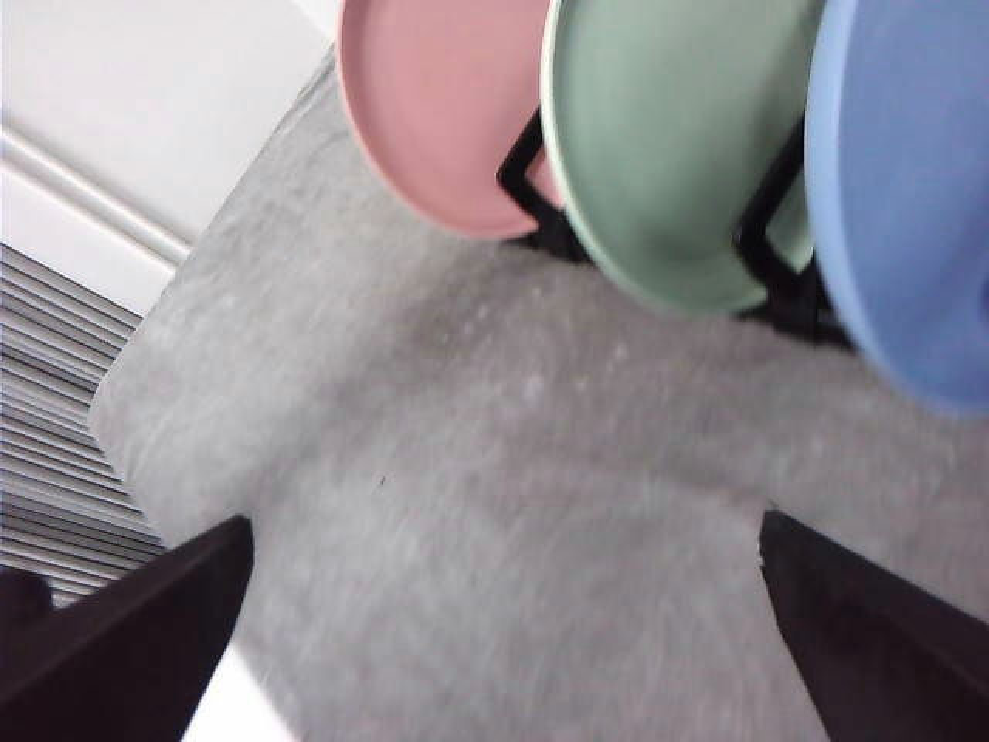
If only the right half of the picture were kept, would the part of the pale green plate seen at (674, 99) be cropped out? no
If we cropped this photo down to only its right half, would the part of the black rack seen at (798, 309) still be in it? yes
